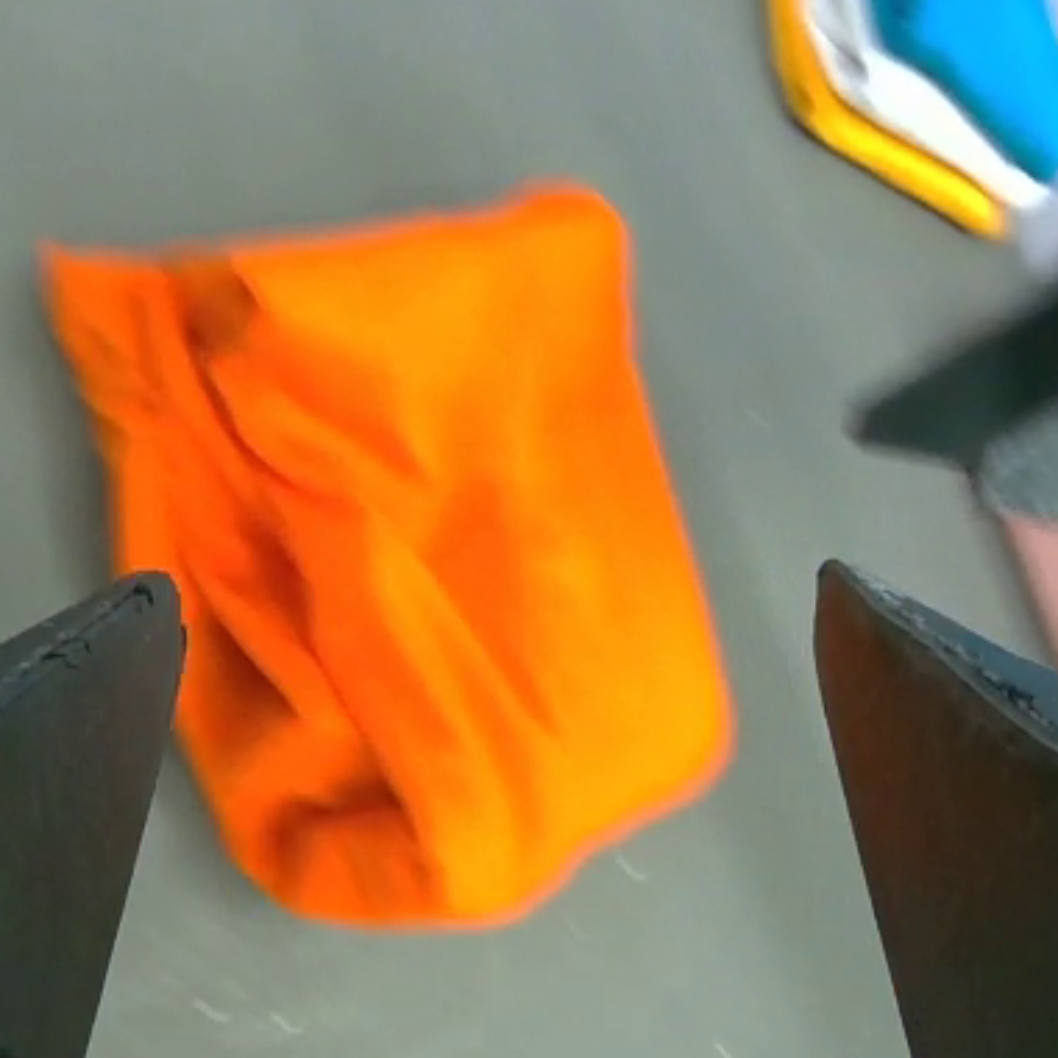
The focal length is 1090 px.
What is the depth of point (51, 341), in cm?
29.5
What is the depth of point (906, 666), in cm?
11.4
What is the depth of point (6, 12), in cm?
31.6
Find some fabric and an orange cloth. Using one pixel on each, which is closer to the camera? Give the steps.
Fabric: pixel (906, 165), depth ≈ 60.2 cm
Orange cloth: pixel (380, 444), depth ≈ 28.4 cm
Compare the depths: 28.4 < 60.2
Closer: orange cloth
